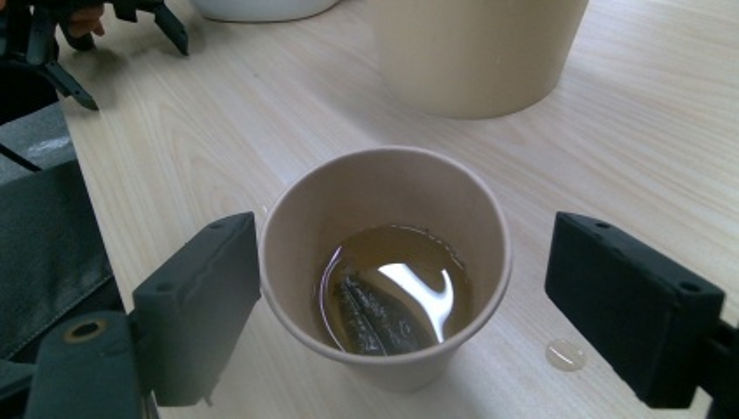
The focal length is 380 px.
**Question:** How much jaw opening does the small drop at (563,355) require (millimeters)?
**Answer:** 16 mm.

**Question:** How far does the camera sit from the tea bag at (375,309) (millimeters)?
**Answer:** 138 mm.

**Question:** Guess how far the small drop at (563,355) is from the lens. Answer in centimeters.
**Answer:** 16.0 cm.

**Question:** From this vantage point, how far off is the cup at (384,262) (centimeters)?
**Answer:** 14.9 cm.

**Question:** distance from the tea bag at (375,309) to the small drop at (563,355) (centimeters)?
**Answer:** 8.7 cm.

